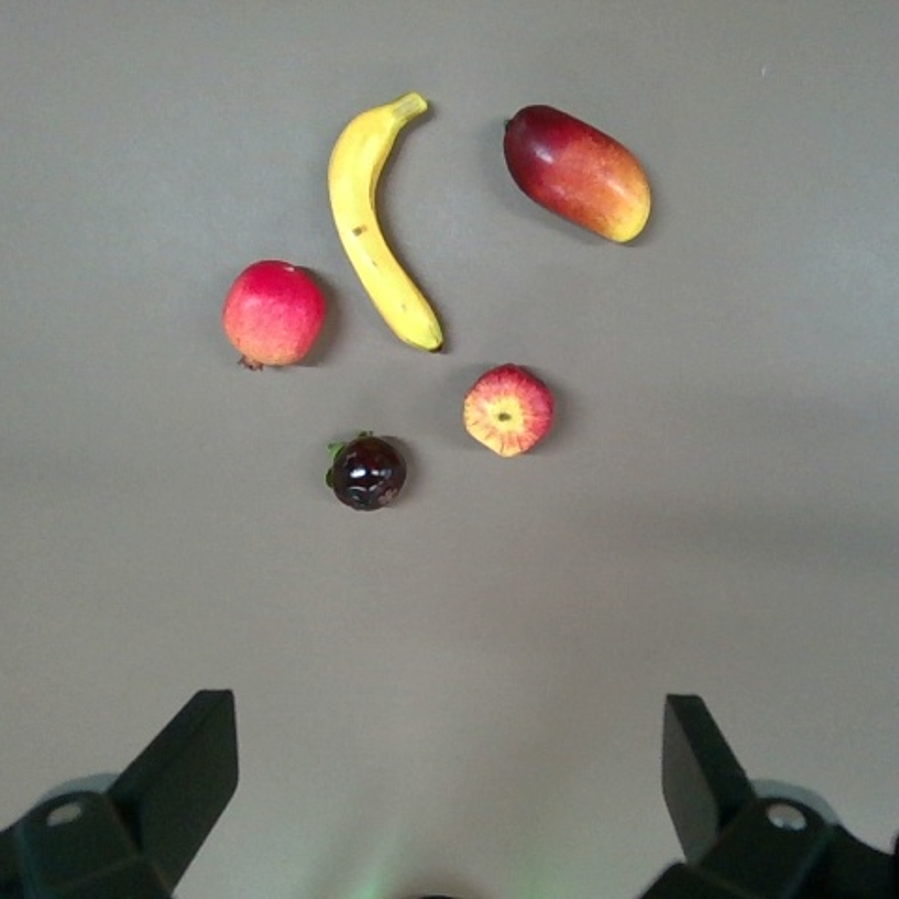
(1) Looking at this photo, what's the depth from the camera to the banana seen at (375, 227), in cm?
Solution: Depth: 54.8 cm.
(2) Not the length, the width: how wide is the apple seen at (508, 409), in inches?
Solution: The apple seen at (508, 409): about 2.5 in.
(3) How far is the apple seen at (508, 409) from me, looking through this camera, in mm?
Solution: Maybe 536 mm.
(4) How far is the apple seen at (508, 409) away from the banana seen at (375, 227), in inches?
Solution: Close to 6.7 in.
